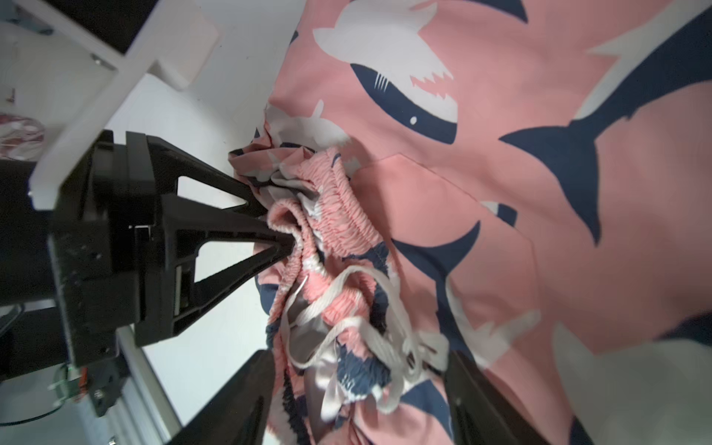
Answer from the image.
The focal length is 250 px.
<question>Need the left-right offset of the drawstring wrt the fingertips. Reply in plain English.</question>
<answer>Seen from the wrist camera, the drawstring is offset from the fingertips by 2.5 centimetres to the right.</answer>
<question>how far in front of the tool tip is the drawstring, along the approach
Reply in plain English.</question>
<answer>Along the gripper's pointing direction, the drawstring lies ahead of the fingertips by 2.9 centimetres.</answer>
